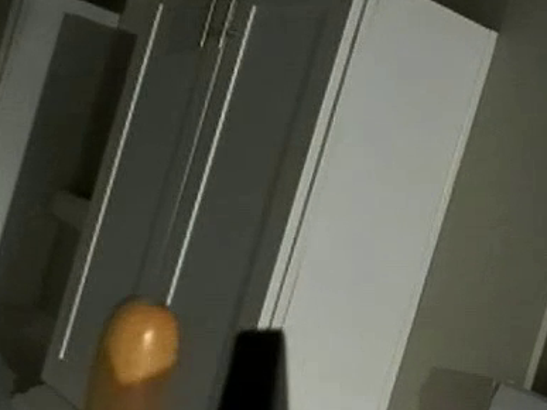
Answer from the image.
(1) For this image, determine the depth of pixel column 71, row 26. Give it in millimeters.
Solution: About 3348 mm.
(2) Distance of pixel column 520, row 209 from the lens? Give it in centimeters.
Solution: 184.6 cm, roughly.
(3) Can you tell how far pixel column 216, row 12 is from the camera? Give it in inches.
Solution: 93.3 in.
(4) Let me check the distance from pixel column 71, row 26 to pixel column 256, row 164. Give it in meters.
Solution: I get 1.513 m.
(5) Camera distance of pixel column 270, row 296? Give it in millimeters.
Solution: Roughly 1880 mm from the viewpoint.
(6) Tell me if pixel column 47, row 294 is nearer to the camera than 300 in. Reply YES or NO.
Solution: YES
